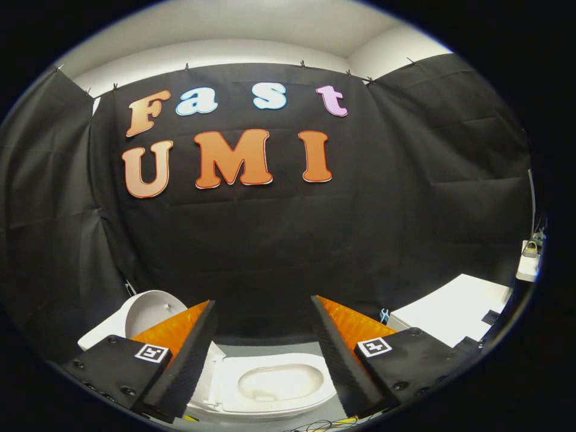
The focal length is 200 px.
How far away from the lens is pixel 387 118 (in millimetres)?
1151

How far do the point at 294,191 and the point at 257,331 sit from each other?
98.9 centimetres

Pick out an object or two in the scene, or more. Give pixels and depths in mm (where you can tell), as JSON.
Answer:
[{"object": "toilet", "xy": [280, 384]}, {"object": "white flat-topped box", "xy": [458, 312]}, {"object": "small white shelf", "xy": [529, 267]}, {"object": "grey floor", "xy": [268, 347], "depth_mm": 1042}]

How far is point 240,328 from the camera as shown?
100.0 centimetres

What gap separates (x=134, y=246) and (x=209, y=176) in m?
0.648

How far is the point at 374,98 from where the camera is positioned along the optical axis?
3.879ft

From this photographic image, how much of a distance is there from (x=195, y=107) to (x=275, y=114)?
1.561ft

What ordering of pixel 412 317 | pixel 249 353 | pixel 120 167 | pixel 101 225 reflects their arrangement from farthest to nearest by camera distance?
pixel 249 353
pixel 120 167
pixel 101 225
pixel 412 317

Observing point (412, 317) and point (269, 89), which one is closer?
point (412, 317)

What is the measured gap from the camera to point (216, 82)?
93.9 centimetres

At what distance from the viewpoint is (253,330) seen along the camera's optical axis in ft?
3.326

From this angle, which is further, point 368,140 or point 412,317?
point 368,140

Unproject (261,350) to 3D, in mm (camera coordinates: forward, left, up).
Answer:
(1005, 137, -1024)

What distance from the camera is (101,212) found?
74.2 cm

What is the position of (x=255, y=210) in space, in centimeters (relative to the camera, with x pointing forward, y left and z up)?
(94.6, 15.5, 2.9)

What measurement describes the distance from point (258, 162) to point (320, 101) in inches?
27.37

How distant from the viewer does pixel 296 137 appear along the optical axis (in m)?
1.012

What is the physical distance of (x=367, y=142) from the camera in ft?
3.670
